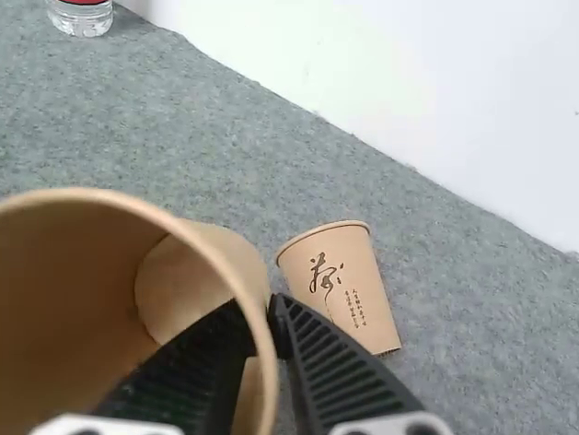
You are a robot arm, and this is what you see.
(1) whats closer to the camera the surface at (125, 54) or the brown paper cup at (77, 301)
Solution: brown paper cup at (77, 301)
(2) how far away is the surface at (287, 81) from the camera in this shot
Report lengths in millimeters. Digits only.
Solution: 467
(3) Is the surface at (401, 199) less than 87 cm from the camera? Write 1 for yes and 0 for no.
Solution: 1
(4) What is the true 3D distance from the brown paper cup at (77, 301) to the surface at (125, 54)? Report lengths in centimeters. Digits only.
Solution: 36.5
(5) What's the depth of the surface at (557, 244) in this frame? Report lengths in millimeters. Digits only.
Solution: 442
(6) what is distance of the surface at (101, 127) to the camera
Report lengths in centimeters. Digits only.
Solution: 37.2
